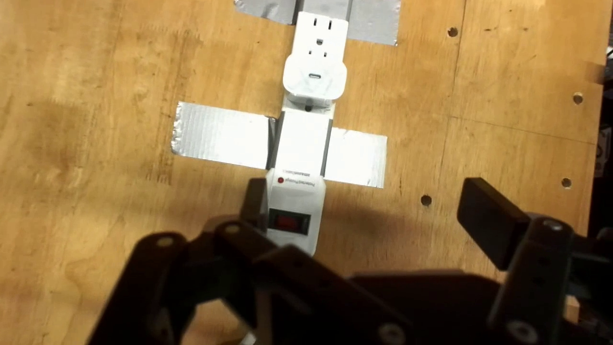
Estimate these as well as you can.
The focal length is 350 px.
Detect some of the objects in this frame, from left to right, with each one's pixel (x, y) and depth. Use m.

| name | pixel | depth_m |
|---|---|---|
| silver duct tape strip | [226, 136] | 0.314 |
| silver duct tape strip | [301, 145] | 0.289 |
| white power strip | [315, 74] | 0.245 |

